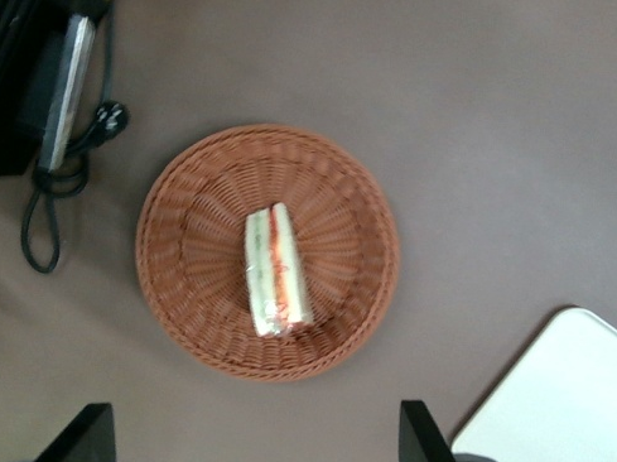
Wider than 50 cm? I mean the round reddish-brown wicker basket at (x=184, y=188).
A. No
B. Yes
A. No
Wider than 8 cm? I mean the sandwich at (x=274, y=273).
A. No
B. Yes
A. No
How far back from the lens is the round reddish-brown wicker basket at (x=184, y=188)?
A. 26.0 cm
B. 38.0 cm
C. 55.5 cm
C. 55.5 cm
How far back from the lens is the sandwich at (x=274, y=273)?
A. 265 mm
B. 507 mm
B. 507 mm
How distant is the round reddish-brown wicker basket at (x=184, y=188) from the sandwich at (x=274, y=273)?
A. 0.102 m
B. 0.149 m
B. 0.149 m
